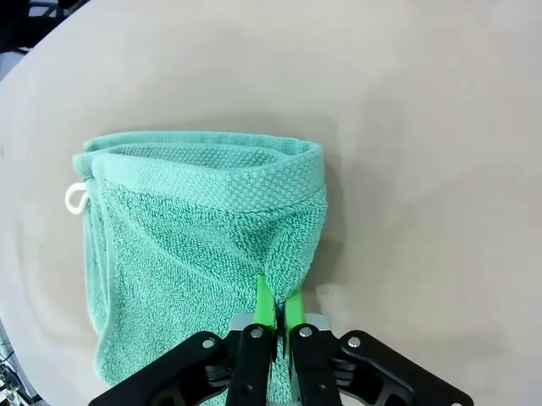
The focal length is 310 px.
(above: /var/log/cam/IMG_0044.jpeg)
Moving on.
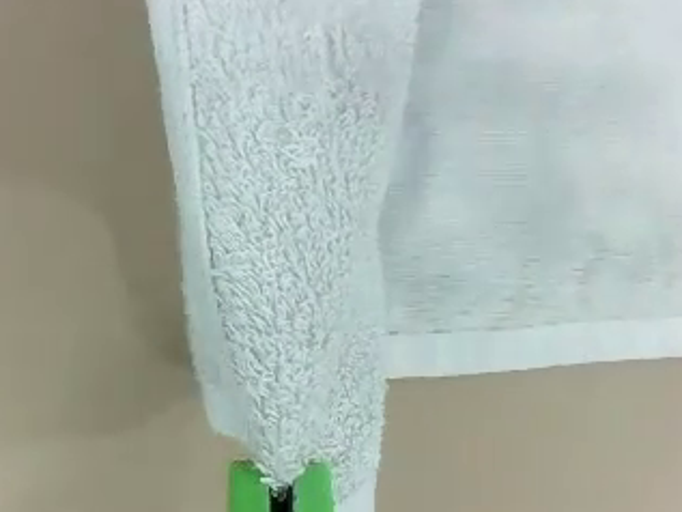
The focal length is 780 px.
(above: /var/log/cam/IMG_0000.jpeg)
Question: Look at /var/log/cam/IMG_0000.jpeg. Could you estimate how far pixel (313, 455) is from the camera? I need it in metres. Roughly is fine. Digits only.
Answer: 0.14

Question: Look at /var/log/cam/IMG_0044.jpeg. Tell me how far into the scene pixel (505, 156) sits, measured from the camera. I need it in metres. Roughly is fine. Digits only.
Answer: 0.11

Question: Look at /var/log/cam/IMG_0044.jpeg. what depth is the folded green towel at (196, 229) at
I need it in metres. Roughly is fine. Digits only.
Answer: 0.14

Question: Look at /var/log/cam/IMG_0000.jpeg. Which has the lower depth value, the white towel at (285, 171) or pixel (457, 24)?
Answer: white towel at (285, 171)

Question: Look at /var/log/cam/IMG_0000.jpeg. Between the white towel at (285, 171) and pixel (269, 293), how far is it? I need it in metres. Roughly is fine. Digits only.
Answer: 0.02

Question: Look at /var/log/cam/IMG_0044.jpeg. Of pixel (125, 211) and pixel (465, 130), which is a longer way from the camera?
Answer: pixel (125, 211)

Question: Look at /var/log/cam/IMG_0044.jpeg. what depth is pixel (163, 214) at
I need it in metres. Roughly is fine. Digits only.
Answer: 0.15

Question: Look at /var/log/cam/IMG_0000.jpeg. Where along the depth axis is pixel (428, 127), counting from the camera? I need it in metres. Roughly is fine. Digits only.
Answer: 0.24

